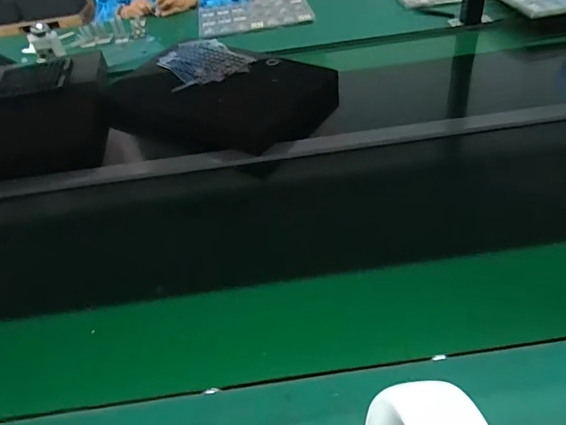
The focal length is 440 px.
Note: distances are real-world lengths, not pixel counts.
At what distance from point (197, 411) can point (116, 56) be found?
3.381 ft

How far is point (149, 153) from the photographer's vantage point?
976 millimetres

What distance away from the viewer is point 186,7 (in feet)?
4.986

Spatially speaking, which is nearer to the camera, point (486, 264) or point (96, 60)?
point (486, 264)

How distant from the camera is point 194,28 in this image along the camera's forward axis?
133.7 centimetres

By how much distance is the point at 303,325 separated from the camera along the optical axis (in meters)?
0.683

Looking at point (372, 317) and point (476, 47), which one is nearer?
point (372, 317)

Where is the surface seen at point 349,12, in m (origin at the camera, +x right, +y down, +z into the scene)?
(0.191, -0.576, 1.269)

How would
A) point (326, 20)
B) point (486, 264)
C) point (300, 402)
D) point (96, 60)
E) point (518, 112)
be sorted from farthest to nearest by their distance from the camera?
1. point (326, 20)
2. point (96, 60)
3. point (518, 112)
4. point (486, 264)
5. point (300, 402)

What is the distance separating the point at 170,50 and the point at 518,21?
91.7cm

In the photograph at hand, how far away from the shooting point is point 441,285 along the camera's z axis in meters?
0.693

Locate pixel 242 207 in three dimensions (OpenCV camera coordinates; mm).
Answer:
(-82, -9, 910)

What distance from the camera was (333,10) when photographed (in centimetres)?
128.2

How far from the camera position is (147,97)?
3.251 feet

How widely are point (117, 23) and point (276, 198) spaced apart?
0.838m

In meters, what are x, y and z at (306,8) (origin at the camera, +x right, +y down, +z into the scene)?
(0.072, -0.611, 1.325)

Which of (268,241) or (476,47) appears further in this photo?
(476,47)

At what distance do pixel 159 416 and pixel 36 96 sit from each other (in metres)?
0.832

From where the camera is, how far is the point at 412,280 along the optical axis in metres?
0.698

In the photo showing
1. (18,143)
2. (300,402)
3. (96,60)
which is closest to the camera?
(300,402)

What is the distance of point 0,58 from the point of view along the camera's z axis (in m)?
1.286

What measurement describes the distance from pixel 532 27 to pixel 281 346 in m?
1.077

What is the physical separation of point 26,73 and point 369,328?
0.991 m
